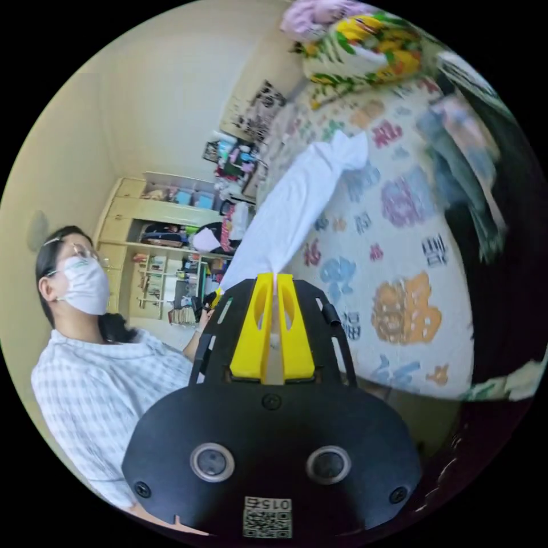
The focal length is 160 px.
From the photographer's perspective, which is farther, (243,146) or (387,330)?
(243,146)

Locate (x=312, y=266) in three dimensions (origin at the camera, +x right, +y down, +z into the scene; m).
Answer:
(0.151, -0.053, 0.642)

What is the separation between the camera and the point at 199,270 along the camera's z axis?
2551 millimetres

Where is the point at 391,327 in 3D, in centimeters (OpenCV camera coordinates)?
(29.1, 12.2, 33.2)

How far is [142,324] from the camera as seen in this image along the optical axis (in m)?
2.444

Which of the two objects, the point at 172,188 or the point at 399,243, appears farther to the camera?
the point at 172,188

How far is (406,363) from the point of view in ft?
0.902

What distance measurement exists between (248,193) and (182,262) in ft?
5.863

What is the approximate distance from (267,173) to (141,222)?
2652 mm

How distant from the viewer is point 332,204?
562 millimetres

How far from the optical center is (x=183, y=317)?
7.889ft

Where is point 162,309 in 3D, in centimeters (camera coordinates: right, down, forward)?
(-215.8, 58.1, 261.8)

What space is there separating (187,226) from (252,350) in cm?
307.1

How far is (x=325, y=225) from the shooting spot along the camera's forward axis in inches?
23.35

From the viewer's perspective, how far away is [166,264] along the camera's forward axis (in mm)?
2714

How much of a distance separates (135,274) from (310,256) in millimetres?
3353

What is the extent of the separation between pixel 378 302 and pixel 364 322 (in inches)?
2.84

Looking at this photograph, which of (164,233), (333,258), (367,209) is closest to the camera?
(367,209)

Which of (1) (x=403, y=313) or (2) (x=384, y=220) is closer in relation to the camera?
(1) (x=403, y=313)

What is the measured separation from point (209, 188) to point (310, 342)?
337.7cm

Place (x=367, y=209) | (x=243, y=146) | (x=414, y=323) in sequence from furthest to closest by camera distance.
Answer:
(x=243, y=146) → (x=367, y=209) → (x=414, y=323)

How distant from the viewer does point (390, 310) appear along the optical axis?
1.122 feet

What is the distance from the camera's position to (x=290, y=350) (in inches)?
2.60
